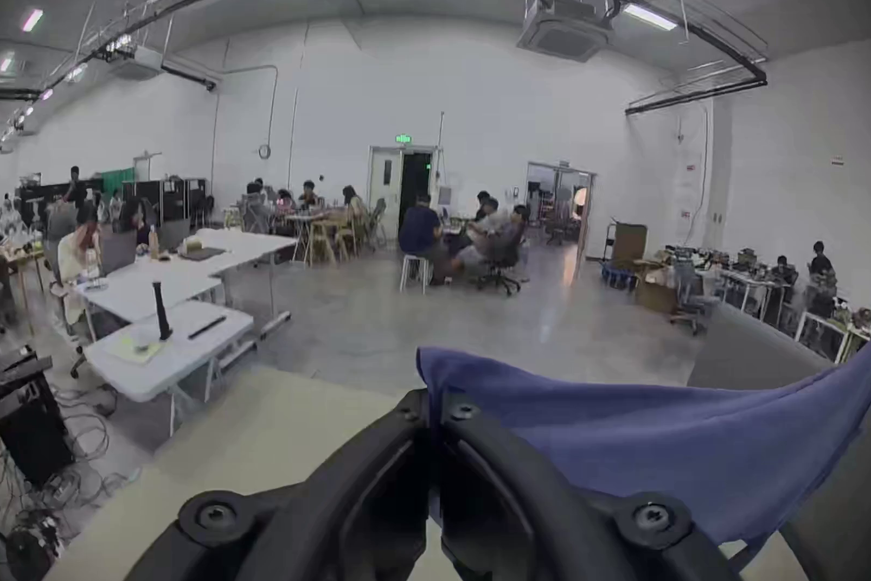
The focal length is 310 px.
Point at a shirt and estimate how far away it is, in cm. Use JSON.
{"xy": [422, 221], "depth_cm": 362.3}
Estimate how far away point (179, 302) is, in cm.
107.4
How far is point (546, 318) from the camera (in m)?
3.411
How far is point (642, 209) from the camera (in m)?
6.376
